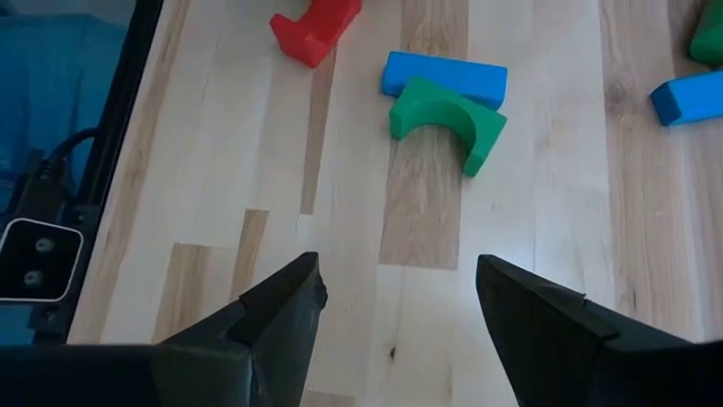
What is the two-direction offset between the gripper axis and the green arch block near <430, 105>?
2.6 centimetres right / 3.4 centimetres up
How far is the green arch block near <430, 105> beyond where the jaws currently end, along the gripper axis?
Roughly 12.6 centimetres
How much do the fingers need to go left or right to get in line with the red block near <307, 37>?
5.0 centimetres left
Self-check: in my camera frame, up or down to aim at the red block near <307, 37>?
Up
